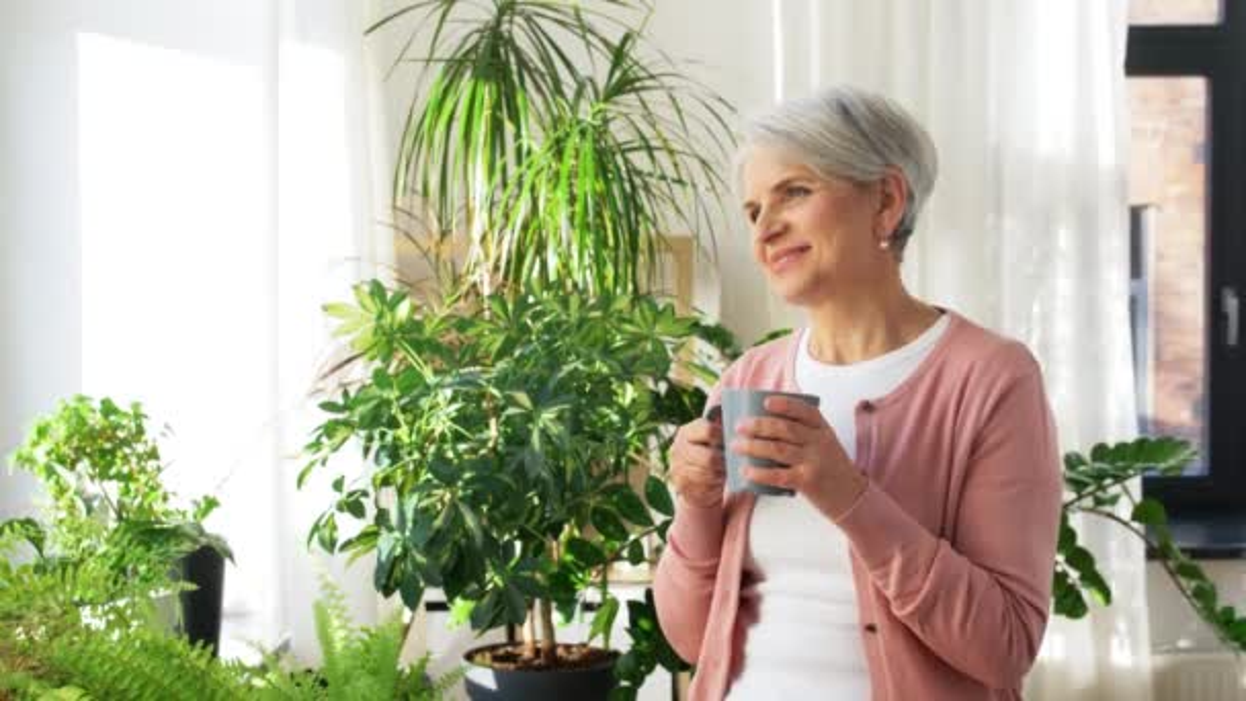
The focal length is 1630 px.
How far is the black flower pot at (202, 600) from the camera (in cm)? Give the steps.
Edges: (204, 545), (199, 644)
Physical size: about 15.0 cm
Apparent size = sqrt((204 - 199)^2 + (644 - 545)^2) = 99 px
Distance = focal length * physical size / apparent size = 1630 * 15.0 / 99 = 247.0 cm
